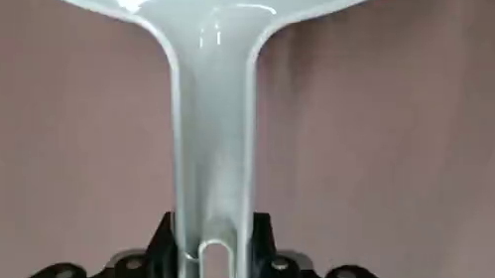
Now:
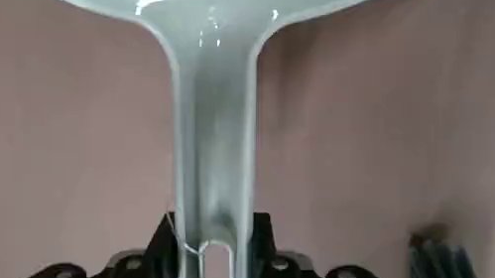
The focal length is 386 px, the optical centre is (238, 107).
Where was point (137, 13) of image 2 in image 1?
moved
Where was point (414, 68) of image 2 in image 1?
out of view
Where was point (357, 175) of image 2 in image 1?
out of view
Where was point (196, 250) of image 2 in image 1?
moved
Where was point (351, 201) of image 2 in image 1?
out of view
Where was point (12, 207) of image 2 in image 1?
out of view
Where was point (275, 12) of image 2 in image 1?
moved
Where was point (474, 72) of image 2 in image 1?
out of view
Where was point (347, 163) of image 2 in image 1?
out of view
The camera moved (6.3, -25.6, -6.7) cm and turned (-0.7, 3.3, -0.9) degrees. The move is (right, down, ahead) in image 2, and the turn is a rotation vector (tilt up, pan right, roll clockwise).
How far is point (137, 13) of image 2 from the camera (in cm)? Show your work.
In image 1: it moved, so can't triangulate
Depth ≈ 14.1 cm
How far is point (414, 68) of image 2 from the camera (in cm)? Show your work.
In image 1: out of view, so can't triangulate
Depth ≈ 20.9 cm
